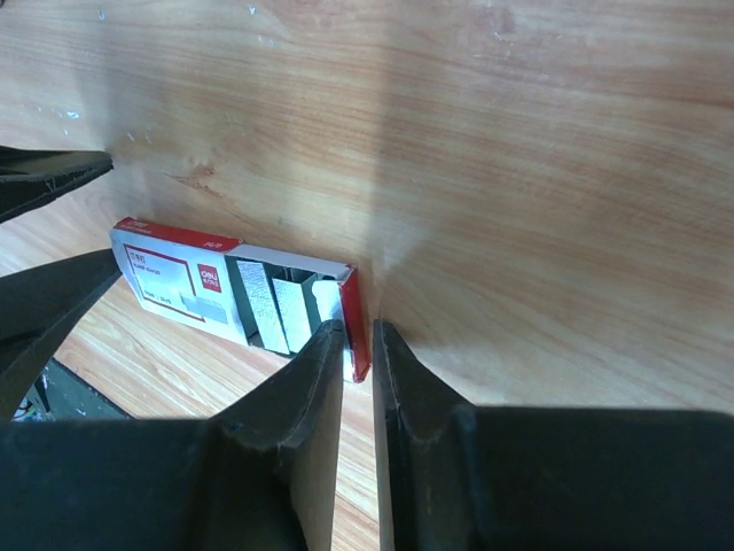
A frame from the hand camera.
Point (x=213, y=101) is how far from the camera in cm? Just the number.
15
Give me the depth of point (x=364, y=483). [cm] Just the number.
20
what's the real distance point (x=346, y=441) to point (x=338, y=154)
[cm] Just the number.
12
